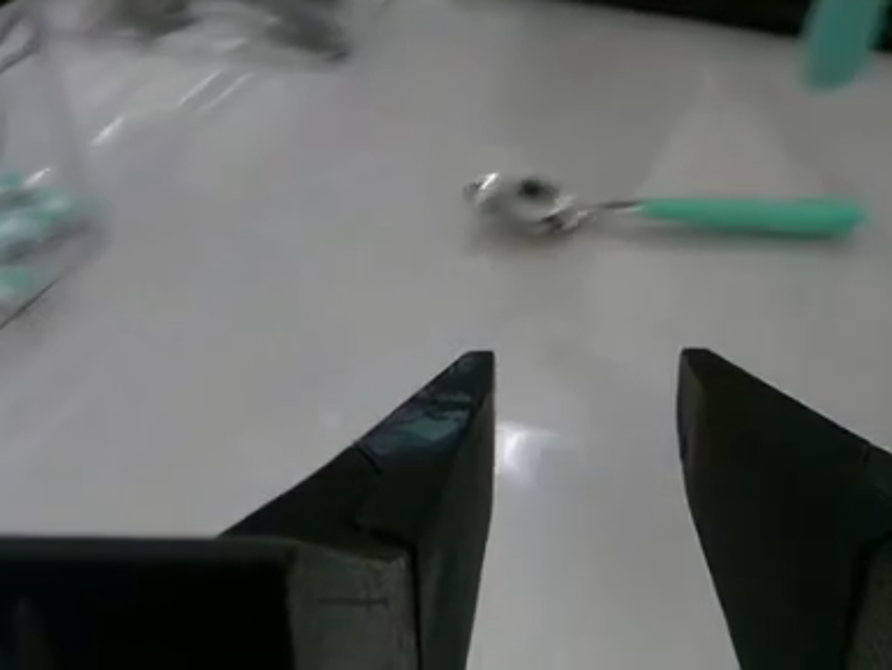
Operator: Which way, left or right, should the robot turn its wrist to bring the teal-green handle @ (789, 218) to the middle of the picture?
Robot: Right.
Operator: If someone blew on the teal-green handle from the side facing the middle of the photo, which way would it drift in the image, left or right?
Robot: Right.
